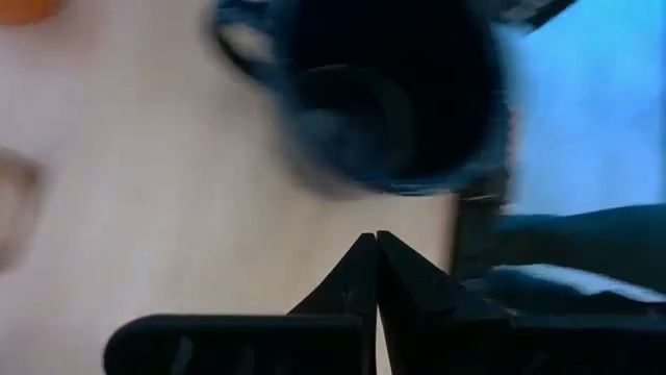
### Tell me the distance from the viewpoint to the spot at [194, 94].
It's 0.34 metres away.

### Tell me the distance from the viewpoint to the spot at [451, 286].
It's 0.07 metres away.

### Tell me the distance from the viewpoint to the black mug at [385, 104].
It's 0.36 metres away.

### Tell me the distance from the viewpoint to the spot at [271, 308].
It's 0.33 metres away.

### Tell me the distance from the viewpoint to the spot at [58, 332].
It's 0.28 metres away.

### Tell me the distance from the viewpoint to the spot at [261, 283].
It's 0.33 metres away.

